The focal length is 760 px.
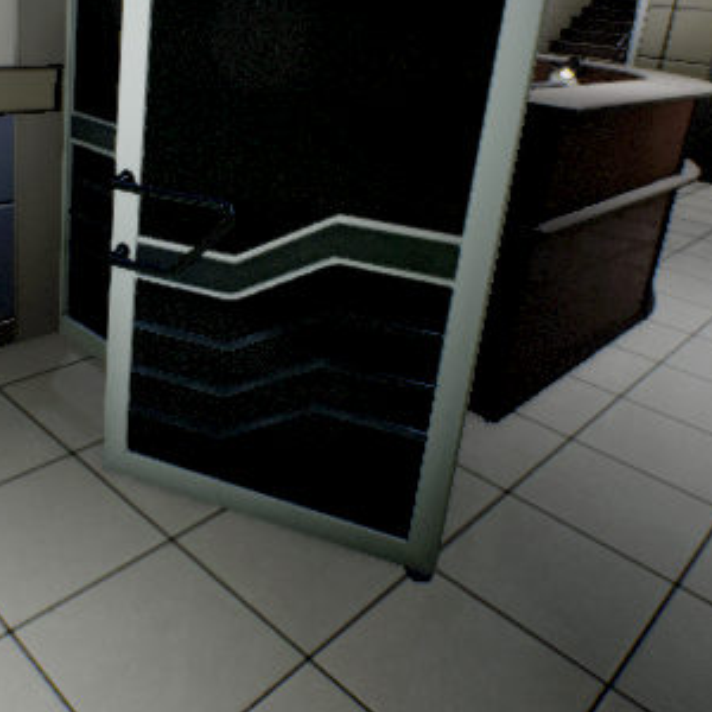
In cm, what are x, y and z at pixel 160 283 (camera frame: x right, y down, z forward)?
(-56, -21, 212)

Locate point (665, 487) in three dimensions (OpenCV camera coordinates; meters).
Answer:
(1.00, 0.40, 2.93)

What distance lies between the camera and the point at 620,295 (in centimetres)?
392

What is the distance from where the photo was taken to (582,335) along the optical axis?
12.0 feet

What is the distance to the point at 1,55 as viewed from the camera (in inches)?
96.3

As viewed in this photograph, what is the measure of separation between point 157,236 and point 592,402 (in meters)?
2.05

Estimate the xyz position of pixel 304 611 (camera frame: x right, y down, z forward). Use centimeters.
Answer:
(-15, 62, 210)

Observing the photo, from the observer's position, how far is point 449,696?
198 cm

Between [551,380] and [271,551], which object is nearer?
[271,551]

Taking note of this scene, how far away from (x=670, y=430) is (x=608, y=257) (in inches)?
30.1

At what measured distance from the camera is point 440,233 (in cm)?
189

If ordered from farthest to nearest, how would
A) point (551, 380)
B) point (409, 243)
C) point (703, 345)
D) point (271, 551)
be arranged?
point (703, 345)
point (551, 380)
point (271, 551)
point (409, 243)

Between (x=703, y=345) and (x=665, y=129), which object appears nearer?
(x=665, y=129)

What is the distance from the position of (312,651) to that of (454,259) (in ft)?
3.26

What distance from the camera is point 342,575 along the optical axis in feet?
7.36

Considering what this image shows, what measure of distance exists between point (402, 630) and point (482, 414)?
3.74 feet

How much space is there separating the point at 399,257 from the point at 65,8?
5.56ft

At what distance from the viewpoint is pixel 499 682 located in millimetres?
2051

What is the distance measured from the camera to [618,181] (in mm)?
3330

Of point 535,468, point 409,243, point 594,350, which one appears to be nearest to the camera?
point 409,243

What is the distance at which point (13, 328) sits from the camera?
9.75ft

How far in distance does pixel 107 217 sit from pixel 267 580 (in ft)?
4.73
